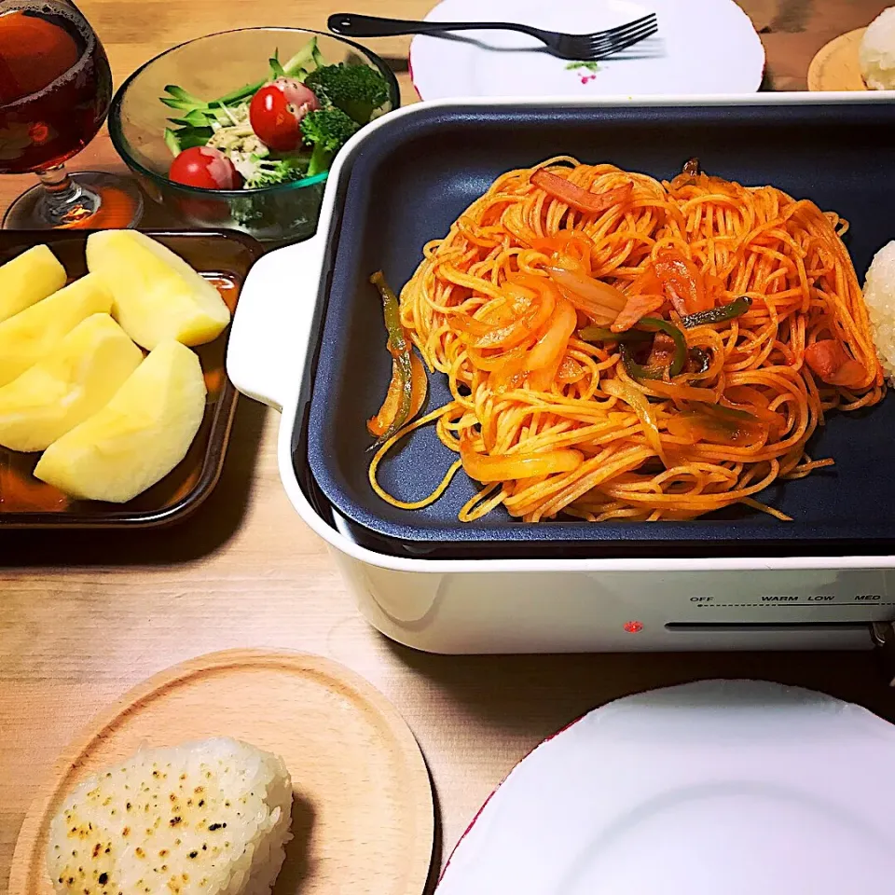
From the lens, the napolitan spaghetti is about 524mm away.
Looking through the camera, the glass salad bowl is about 726mm away.
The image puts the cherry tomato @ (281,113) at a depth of 660mm.
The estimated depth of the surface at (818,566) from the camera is 460mm.
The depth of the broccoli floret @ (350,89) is 669mm.
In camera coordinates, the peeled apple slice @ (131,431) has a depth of 559mm.
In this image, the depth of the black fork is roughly 713mm.
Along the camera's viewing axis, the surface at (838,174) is 583mm out.
